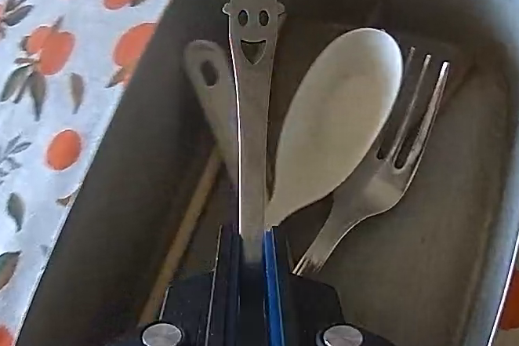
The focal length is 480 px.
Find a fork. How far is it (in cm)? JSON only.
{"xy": [377, 183], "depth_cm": 15.5}
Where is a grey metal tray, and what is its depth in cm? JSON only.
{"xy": [420, 275], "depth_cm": 14.9}
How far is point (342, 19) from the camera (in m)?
0.19
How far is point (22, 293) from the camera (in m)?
0.19
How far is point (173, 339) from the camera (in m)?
0.08
